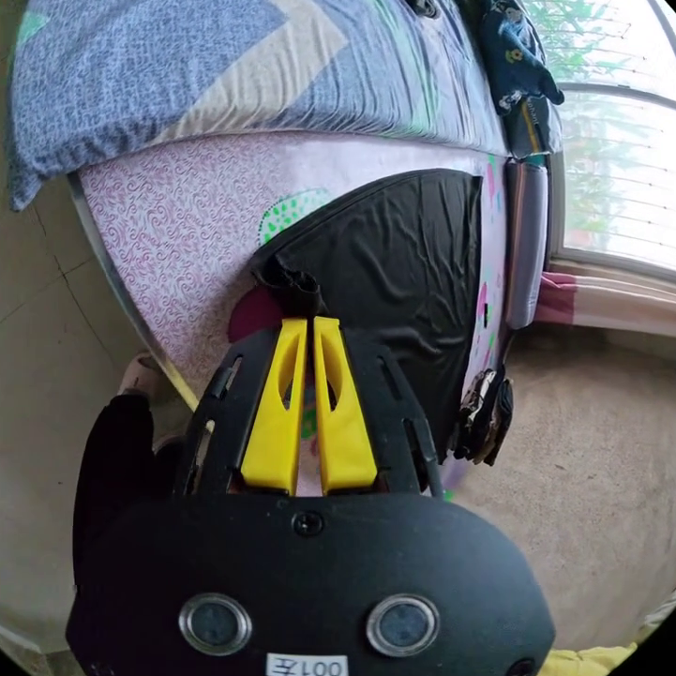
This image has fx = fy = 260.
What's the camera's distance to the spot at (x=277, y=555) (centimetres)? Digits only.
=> 4.2
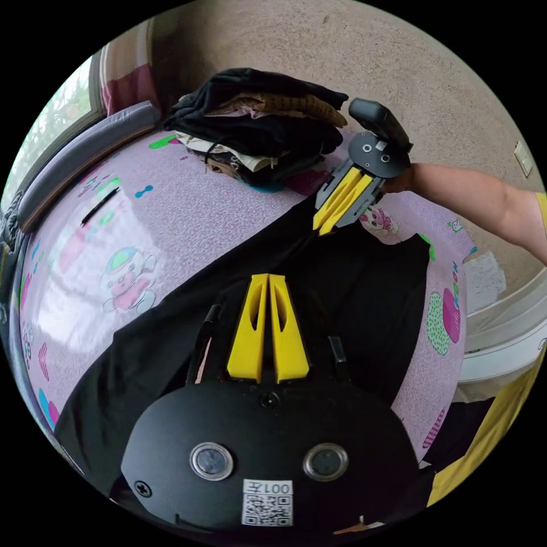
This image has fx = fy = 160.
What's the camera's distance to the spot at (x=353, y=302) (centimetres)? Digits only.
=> 23.5
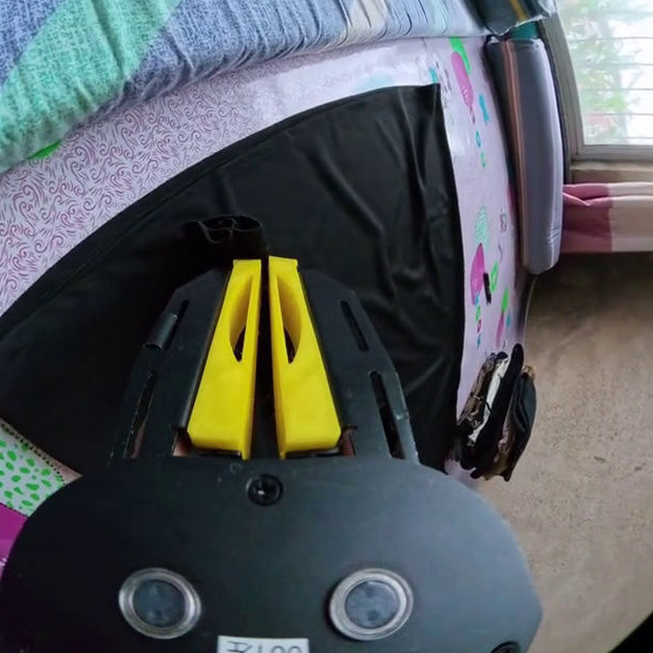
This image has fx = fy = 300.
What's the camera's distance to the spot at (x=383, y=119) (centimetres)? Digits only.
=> 32.4
